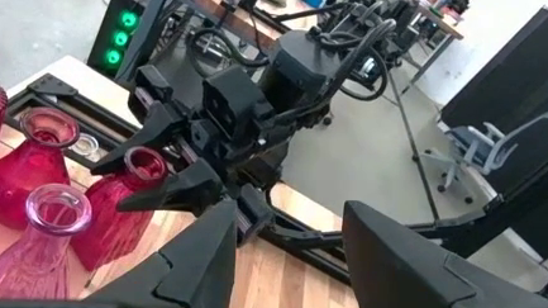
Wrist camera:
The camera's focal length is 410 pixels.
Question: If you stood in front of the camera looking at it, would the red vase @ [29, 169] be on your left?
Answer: no

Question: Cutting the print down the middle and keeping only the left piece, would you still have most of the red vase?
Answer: yes

